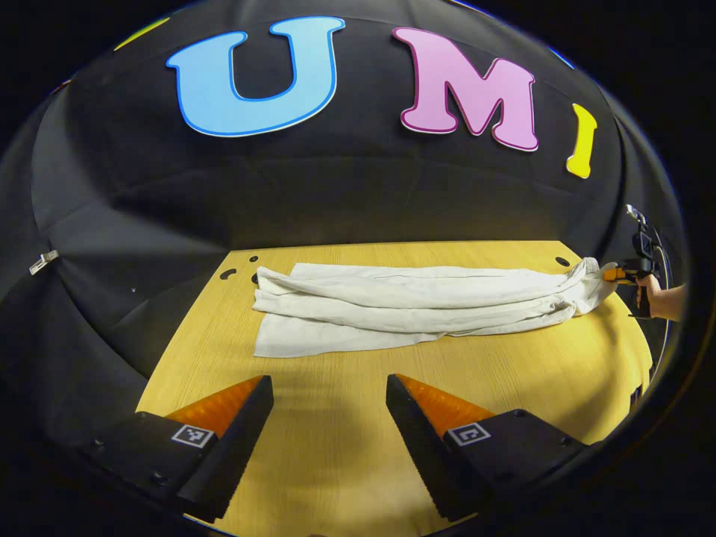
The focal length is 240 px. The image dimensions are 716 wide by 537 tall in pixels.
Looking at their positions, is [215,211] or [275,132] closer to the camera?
[275,132]

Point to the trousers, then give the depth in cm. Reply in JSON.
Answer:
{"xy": [403, 306], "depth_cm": 42.1}

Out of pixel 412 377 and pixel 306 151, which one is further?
pixel 306 151

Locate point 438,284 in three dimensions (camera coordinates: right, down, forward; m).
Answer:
(0.169, 0.037, 0.476)

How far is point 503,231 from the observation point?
1.929 feet

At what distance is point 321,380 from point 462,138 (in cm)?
54.1

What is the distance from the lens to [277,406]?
243 mm

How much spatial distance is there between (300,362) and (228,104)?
0.505m

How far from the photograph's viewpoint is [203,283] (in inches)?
23.11

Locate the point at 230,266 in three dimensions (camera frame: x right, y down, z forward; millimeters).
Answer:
(-328, -7, 551)

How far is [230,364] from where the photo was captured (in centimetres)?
29.2

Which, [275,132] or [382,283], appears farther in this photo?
[382,283]

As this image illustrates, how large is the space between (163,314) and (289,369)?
50.4 centimetres

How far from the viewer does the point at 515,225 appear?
1.859 feet

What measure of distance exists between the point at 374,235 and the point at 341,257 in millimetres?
103

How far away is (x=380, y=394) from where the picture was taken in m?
0.271

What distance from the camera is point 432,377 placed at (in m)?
0.294

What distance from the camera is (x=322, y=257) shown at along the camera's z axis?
58.5 cm
